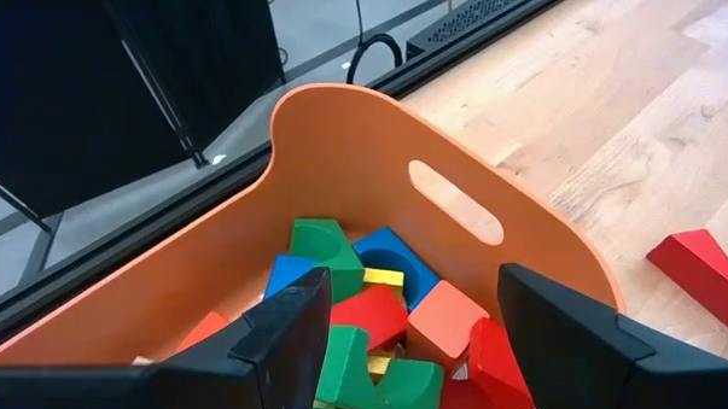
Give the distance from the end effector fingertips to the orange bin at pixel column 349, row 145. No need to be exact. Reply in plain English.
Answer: 5 inches, roughly.
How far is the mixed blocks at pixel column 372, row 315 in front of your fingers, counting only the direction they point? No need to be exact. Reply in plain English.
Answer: 3 inches from the fingertips.
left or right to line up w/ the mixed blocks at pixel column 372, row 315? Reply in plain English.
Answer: Left for the mixed blocks at pixel column 372, row 315.
